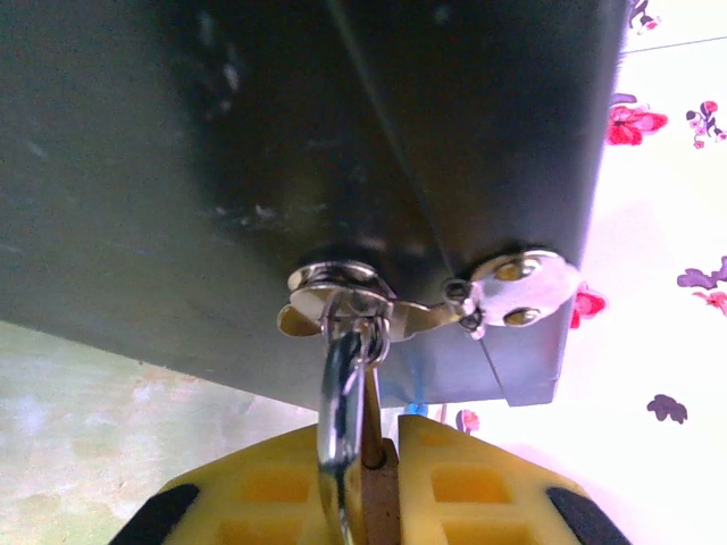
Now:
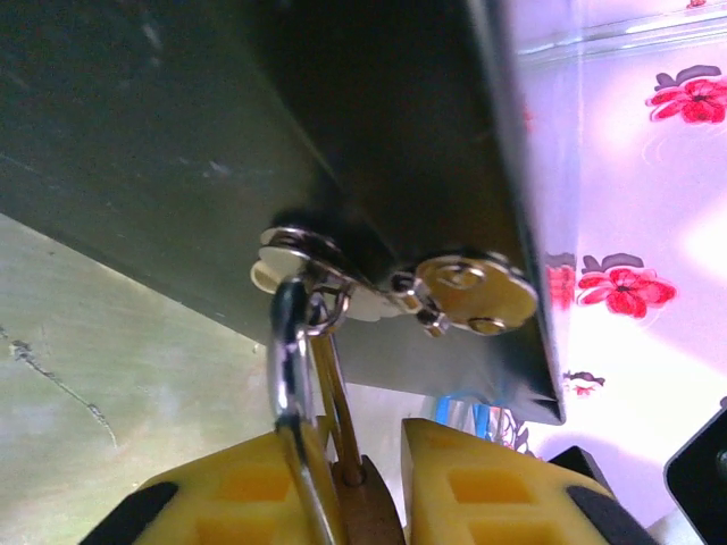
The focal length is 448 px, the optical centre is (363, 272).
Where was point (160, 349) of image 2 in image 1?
[20, 360]
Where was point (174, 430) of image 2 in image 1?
[37, 445]
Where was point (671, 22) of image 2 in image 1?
hidden
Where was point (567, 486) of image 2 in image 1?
on the gripper
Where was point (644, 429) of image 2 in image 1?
[581, 436]
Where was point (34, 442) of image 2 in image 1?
out of view
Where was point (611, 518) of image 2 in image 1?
on the gripper
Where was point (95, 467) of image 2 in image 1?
out of view
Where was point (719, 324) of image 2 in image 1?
[644, 332]
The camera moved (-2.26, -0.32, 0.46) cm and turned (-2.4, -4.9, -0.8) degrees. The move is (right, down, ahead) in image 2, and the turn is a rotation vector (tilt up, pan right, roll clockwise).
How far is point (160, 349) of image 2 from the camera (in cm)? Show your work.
Same point in image 1: (20, 360)
Lens distortion: small
With the camera's turn undone = (20, 360) rotated by (2.4, 4.9, 0.8) degrees = (78, 332)
Shift in x = 78 − 160 = -82 px
Pixels from centre = 78 − 363 = -285 px
Depth = (focal length × move right − pixels from centre × move ahead) ÷ shift = (448 × (-2.26) − (-285) × 0.46) ÷ (-82) = (-1012.48 − (-131.1)) ÷ (-82) = -881.38 ÷ (-82) = 10.7 cm
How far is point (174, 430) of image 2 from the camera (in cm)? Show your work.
Same point in image 1: (37, 445)
Lens distortion: small
With the camera's turn undone = (37, 445) rotated by (2.4, 4.9, 0.8) degrees = (94, 411)
Shift in x = 94 − 174 = -80 px
Pixels from centre = 94 − 363 = -269 px
Depth = (focal length × move right − pixels from centre × move ahead) ÷ shift = (448 × (-2.26) − (-269) × 0.46) ÷ (-80) = (-1012.48 − (-123.74)) ÷ (-80) = -888.74 ÷ (-80) = 11.1 cm
